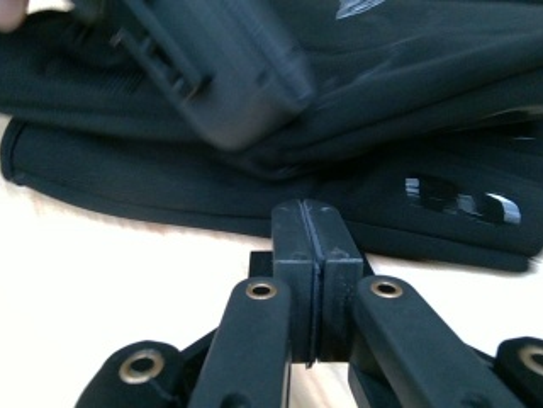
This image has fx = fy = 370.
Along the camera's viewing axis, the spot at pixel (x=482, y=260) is 106 millimetres out.
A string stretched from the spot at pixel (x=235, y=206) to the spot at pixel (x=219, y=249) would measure 14 millimetres.
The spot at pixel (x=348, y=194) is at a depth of 113 millimetres.
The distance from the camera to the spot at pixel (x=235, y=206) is 112 millimetres.
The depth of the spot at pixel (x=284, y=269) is 70 millimetres.
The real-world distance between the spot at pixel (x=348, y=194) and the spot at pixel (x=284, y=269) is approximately 50 millimetres.
